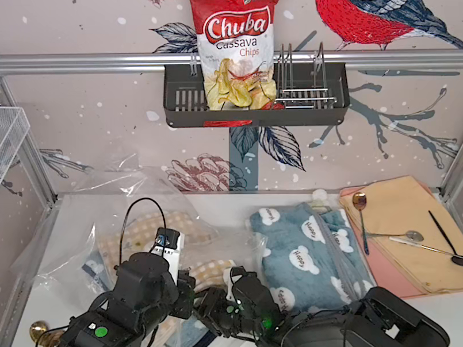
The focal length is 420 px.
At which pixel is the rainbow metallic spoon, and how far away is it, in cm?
(359, 200), 118.7 cm
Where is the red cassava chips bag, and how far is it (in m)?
(234, 27), 0.831 m
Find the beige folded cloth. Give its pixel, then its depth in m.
(410, 223), 1.160 m
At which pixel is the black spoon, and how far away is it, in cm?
(456, 259), 106.6 cm
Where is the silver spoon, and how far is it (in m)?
(414, 235), 1.126 m
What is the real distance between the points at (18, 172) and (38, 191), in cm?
10.3
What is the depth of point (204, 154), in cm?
120.1
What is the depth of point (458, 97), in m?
1.066
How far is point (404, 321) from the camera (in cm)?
56.3
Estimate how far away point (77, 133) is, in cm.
112.7
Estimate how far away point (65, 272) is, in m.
1.048
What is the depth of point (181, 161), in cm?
121.0
